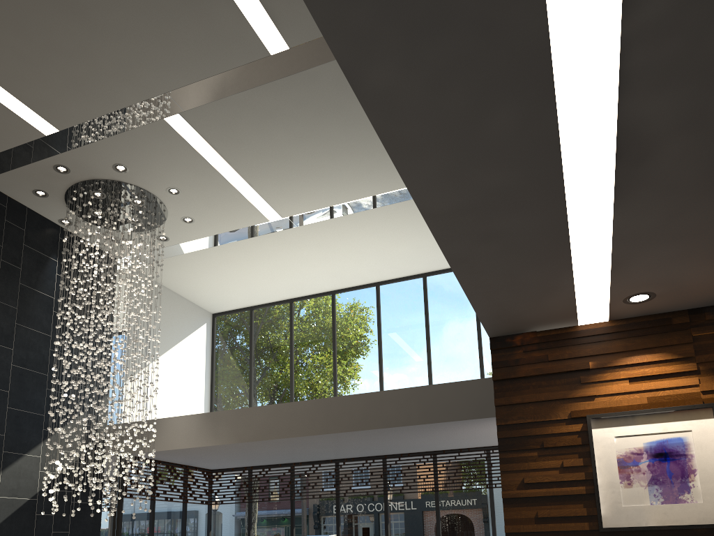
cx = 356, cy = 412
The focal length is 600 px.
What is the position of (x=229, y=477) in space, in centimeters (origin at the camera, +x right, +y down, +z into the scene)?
(-235, 119, 1109)

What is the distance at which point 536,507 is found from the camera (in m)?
4.07

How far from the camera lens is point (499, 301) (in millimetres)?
3747

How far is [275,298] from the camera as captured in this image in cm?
1137

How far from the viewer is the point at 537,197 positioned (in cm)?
261

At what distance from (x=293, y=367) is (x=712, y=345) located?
8.05 m

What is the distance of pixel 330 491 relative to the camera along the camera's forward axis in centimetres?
1034

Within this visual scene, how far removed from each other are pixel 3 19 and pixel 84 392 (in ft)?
15.6

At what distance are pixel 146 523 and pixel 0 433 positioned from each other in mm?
2873

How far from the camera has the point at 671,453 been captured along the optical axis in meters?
3.81

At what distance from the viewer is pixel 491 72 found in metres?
1.91

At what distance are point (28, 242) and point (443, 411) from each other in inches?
235

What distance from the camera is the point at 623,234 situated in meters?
2.96

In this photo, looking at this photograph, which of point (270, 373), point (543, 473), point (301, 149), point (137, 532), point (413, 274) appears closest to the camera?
point (543, 473)

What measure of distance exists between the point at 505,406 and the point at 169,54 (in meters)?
4.62

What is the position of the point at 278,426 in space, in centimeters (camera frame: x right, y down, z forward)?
(-109, 19, 833)

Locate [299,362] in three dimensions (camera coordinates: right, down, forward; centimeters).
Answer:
(-106, -92, 1110)

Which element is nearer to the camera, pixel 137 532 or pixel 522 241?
pixel 522 241

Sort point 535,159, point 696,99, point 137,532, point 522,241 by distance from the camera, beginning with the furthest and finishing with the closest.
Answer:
point 137,532 > point 522,241 > point 535,159 > point 696,99

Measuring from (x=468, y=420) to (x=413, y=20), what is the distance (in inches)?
233

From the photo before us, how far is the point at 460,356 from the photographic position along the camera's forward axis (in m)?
9.98

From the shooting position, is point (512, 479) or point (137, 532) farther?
point (137, 532)

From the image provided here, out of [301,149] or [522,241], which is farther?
[301,149]
